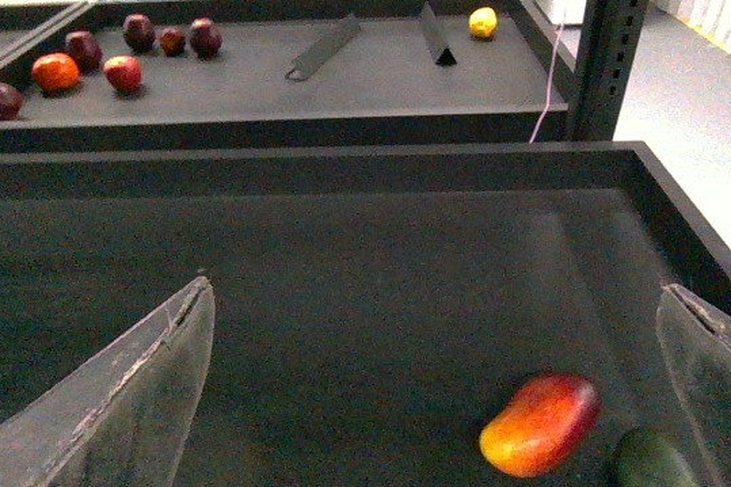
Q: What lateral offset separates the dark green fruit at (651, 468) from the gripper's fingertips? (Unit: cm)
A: 19.7 centimeters right, more or less.
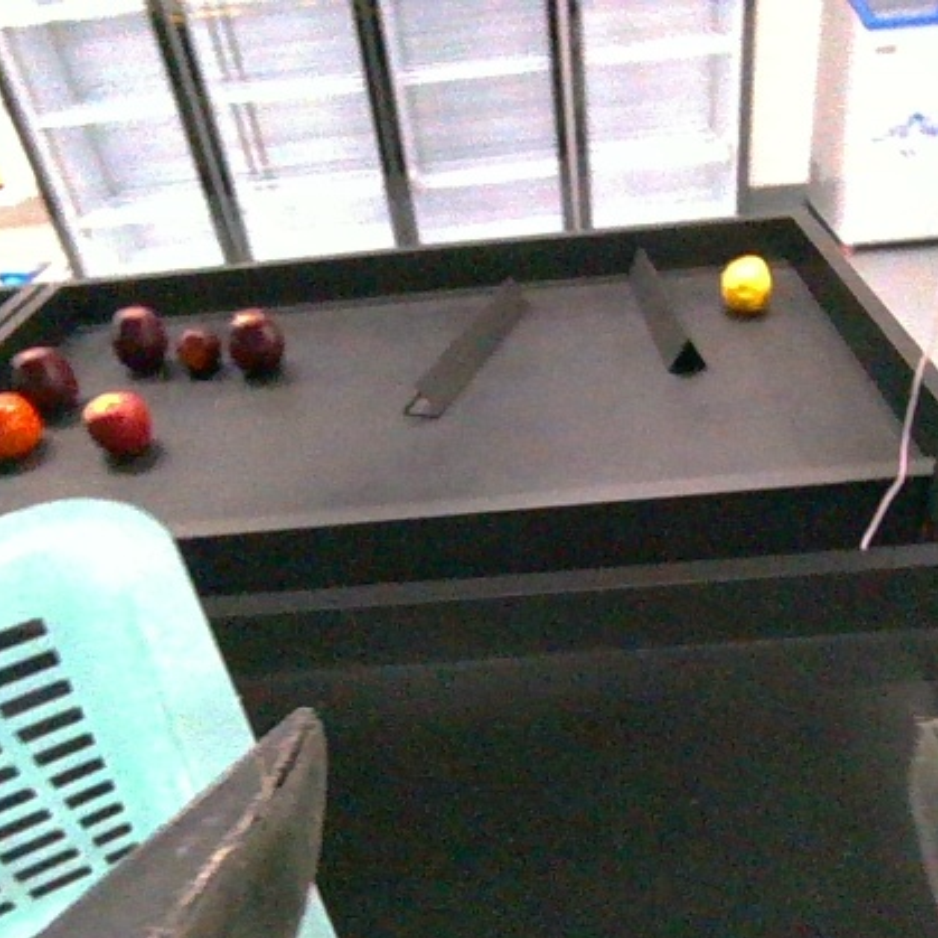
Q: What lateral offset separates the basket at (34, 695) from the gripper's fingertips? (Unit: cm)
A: 17.7 centimeters left, more or less.
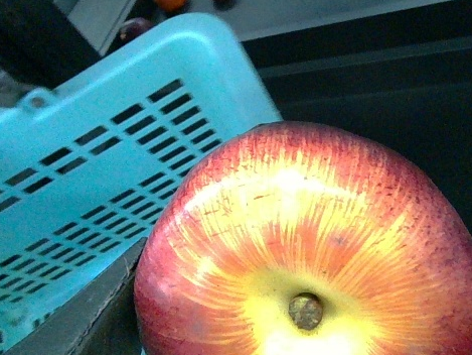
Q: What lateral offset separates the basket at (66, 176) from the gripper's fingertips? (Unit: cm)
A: 16.2 centimeters left, more or less.
